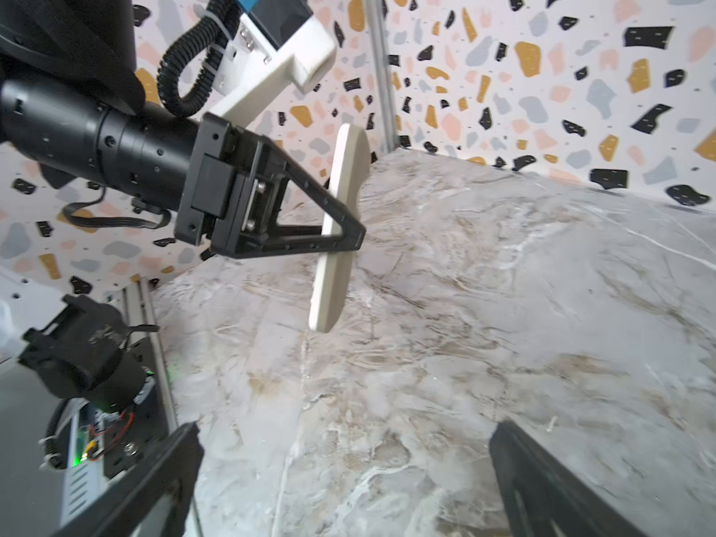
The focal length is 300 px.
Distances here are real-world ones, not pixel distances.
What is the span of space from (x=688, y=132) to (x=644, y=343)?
0.33m

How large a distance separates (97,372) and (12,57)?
313 mm

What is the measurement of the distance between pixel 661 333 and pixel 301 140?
72.6 cm

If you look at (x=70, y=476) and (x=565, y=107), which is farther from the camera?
(x=565, y=107)

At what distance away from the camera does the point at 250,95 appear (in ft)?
0.57

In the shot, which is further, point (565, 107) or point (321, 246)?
point (565, 107)

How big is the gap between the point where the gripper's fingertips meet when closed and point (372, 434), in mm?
247

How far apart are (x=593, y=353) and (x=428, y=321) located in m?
0.17

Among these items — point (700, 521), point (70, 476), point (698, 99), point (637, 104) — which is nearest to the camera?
point (700, 521)

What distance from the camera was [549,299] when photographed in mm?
391

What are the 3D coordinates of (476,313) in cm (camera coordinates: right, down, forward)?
(15.2, 5.4, 39.7)

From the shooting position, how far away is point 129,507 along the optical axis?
0.208 ft

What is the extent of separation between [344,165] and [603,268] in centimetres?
40.1

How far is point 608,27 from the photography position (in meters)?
0.45

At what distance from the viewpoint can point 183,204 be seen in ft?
0.50

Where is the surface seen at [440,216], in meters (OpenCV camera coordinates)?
(0.153, -0.092, 0.573)

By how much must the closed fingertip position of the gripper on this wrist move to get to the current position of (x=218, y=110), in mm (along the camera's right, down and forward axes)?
(-75, -134, 73)

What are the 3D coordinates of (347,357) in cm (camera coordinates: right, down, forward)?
(-1.5, 10.6, 38.8)

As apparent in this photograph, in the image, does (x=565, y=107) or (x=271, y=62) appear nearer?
(x=271, y=62)

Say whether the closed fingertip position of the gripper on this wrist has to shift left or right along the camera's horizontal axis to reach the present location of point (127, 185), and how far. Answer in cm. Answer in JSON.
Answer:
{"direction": "left", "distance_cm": 13.0}

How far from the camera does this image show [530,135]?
0.61 m

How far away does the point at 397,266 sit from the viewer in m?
0.49

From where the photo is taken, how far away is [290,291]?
0.51 meters

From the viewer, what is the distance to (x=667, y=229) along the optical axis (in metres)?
0.43

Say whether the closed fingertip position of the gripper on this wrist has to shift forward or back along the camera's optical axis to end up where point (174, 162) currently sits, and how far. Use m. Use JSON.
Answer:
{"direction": "forward", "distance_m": 0.073}

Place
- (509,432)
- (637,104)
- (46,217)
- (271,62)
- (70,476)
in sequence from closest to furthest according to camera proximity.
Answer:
1. (509,432)
2. (271,62)
3. (70,476)
4. (637,104)
5. (46,217)

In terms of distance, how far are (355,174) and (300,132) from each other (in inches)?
24.66
